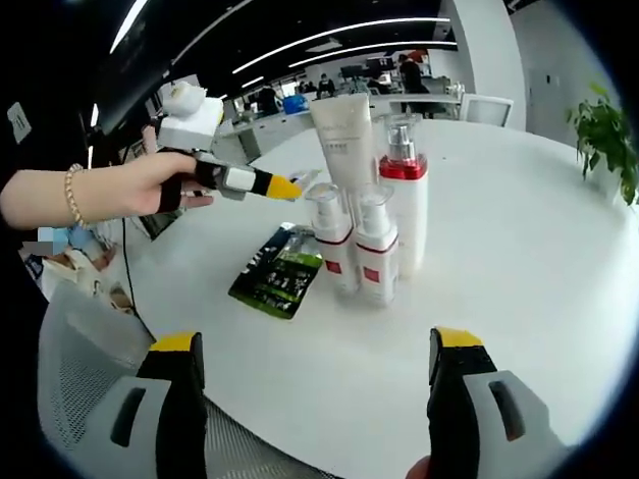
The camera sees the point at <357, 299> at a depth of 225 millimeters.
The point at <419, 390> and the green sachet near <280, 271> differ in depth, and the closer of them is the point at <419, 390>.
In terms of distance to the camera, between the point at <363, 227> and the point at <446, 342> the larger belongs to the point at <363, 227>.
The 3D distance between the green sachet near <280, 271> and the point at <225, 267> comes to 110 millimeters.
